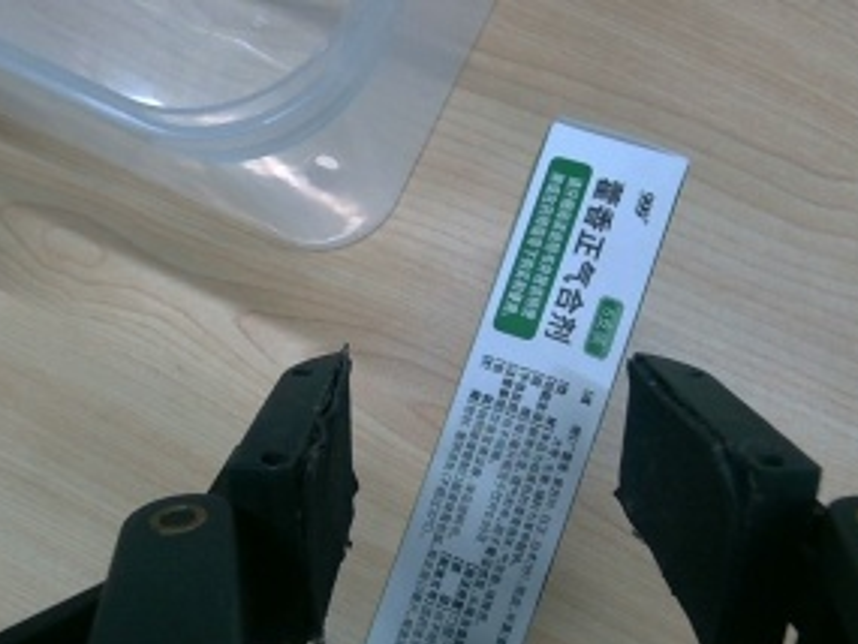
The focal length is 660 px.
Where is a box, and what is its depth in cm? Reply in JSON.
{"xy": [549, 407], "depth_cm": 12.2}
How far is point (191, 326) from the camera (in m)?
0.223
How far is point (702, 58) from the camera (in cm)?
22.2
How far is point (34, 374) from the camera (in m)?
0.225
